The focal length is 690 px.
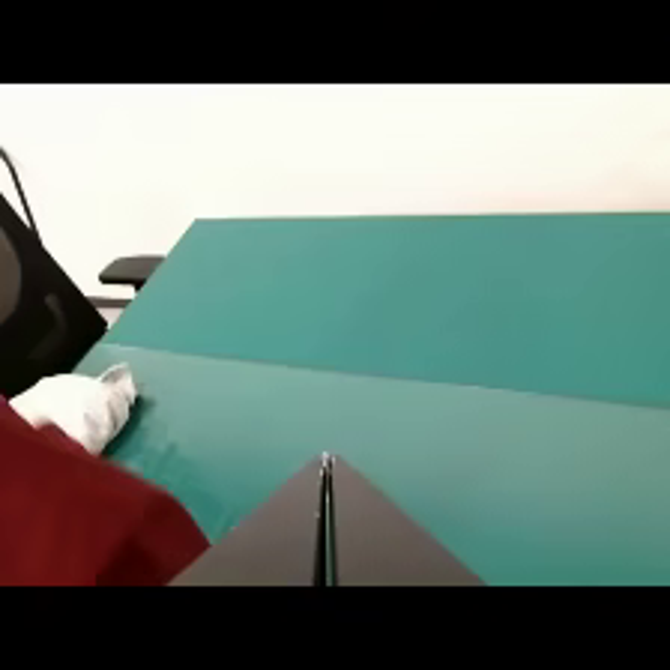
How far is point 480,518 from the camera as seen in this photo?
2.212 ft

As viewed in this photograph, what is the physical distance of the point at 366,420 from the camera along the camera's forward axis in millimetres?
824

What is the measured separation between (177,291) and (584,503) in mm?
784

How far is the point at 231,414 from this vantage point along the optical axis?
0.92 meters

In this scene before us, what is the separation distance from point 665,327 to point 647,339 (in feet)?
0.08

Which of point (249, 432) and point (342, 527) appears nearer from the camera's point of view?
point (342, 527)

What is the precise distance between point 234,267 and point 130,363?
0.25 meters

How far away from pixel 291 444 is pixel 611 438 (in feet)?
1.17

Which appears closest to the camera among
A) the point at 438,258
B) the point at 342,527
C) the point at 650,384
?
the point at 342,527

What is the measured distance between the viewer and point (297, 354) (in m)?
0.96

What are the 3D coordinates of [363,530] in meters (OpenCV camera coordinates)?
(0.013, 0.029, 0.126)

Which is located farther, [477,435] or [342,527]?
[477,435]

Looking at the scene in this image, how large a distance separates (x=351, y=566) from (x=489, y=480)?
0.62 meters

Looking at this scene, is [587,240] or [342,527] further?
[587,240]

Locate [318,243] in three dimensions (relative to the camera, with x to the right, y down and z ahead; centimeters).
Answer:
(4.6, -21.5, 114.4)

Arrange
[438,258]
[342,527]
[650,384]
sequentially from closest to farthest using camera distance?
[342,527] → [650,384] → [438,258]

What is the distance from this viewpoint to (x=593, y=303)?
821 mm

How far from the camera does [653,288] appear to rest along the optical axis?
0.80 m

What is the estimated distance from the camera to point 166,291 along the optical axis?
122.3 cm

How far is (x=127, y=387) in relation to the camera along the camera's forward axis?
1.05 m

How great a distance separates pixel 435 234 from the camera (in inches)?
40.89

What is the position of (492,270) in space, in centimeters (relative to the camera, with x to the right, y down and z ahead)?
(27.3, -13.8, 93.1)

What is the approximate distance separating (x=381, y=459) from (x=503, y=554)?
18.1 centimetres
